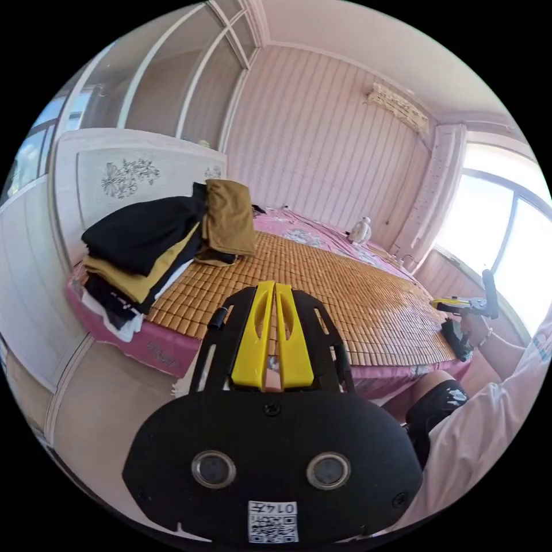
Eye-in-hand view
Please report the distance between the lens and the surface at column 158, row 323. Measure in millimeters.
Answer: 312 millimetres
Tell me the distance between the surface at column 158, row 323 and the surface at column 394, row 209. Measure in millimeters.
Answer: 2737 millimetres
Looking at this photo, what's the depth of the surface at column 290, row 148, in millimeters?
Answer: 1544 millimetres
